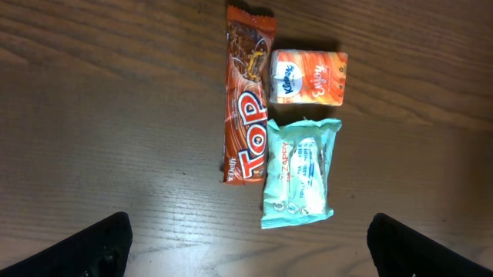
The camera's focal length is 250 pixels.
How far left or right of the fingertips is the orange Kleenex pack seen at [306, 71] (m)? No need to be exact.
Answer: Right by 0.06 metres.
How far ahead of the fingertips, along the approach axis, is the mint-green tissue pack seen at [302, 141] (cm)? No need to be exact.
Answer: 16 centimetres.
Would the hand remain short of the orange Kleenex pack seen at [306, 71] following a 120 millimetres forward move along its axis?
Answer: Yes.
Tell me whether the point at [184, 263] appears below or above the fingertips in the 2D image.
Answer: Below.
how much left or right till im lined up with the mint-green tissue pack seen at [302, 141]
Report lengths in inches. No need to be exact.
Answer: Right by 2 inches.
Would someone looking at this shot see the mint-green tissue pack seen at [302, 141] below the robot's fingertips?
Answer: No.
